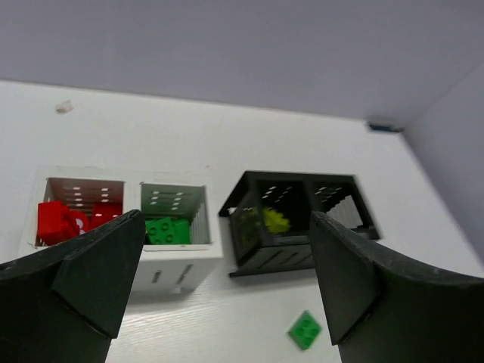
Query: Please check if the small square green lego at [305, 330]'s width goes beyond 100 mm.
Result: Nope.
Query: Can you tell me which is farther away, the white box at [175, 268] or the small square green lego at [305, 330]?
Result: The small square green lego.
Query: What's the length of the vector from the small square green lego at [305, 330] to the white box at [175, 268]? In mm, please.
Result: 224 mm.
